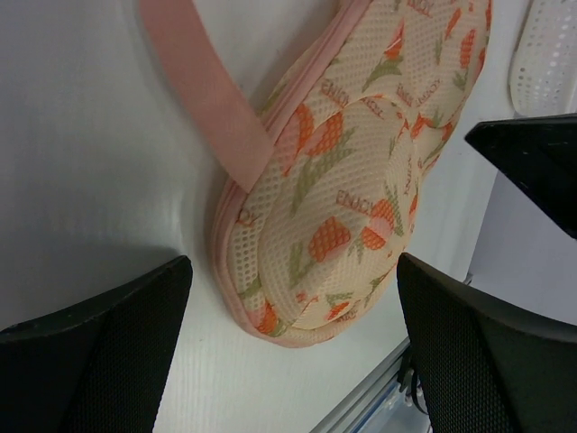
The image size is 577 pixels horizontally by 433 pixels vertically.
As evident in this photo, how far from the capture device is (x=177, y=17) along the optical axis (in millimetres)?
104

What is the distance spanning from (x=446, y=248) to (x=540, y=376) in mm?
502

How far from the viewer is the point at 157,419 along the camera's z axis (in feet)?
0.536

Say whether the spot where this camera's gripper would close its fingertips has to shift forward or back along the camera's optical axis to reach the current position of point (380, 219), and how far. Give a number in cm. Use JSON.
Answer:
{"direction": "forward", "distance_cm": 3.1}

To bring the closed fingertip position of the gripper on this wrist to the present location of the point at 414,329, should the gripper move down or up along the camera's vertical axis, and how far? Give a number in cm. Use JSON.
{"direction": "down", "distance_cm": 2.1}

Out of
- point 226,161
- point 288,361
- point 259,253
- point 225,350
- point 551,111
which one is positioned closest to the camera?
point 226,161

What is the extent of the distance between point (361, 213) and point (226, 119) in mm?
79

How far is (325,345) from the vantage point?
0.286 meters

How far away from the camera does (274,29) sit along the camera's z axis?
152 mm

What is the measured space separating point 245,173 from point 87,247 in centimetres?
6.0

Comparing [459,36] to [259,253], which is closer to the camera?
[259,253]

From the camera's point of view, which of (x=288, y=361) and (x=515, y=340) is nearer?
(x=515, y=340)

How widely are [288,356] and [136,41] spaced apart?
206 mm

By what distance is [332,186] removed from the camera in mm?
160

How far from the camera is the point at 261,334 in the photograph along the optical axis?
0.185 m

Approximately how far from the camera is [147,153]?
0.124m

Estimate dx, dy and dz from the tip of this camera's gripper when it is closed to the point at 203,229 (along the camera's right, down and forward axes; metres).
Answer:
(-0.037, -0.014, 0.003)

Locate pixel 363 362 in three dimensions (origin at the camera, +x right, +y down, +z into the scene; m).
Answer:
(0.074, 0.153, 0.373)

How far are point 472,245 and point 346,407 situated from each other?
469mm

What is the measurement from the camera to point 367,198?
168 mm

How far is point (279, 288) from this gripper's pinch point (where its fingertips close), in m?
0.024

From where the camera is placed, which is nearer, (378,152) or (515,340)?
(515,340)

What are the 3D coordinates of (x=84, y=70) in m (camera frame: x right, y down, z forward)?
(-0.061, -0.043, 0.102)

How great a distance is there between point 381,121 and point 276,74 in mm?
59

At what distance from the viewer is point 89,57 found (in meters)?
0.102

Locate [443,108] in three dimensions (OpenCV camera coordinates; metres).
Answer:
(0.102, -0.074, 0.239)

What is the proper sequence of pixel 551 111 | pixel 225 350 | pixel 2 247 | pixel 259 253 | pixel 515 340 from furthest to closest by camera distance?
pixel 551 111 → pixel 225 350 → pixel 259 253 → pixel 2 247 → pixel 515 340
